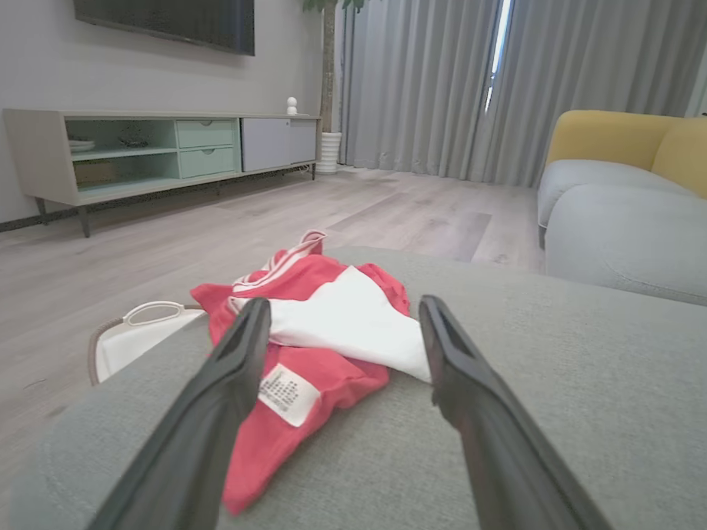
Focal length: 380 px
Prompt: Find the distance between point (339,125) and the camera.
A: 407 centimeters
B: 628 centimeters
Response: A

Prompt: What is the Euclidean distance between point (368,235) and point (121,53)?
A: 157 centimeters
B: 325 centimeters
Response: A

Prompt: How far back from the lens is point (121,53)?
A: 187 centimeters
B: 67 centimeters
C: 111 centimeters
Response: A

Prompt: How far is point (506,142) located from point (168,70)?
A: 604 centimeters
B: 62 centimeters
C: 132 centimeters
D: 283 centimeters
Response: D

Prompt: What is the depth value of point (168,70)?
A: 130 centimeters
B: 213 centimeters
Response: B

Prompt: How far into the scene is point (506,142), counting from the camera?
A: 351 centimeters
B: 758 centimeters
Response: A

